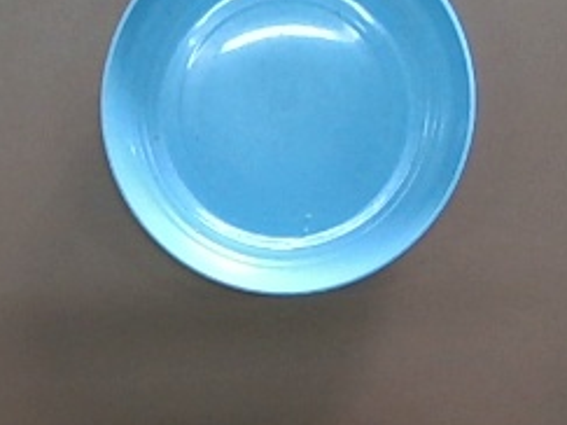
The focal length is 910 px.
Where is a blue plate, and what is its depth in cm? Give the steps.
Position in the image: (290, 73)
Edges: (119, 187), (455, 19)
Size in pixels = √((455 − 119)² + (187 − 19)²) = 376 px
Actual size ≈ 19.6 cm
Distance = focal length × actual size ÷ size in pixels = 910 × 19.6 ÷ 376 = 47.4 cm
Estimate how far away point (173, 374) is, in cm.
54.1
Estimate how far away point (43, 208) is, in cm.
51.8
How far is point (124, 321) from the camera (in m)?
0.534
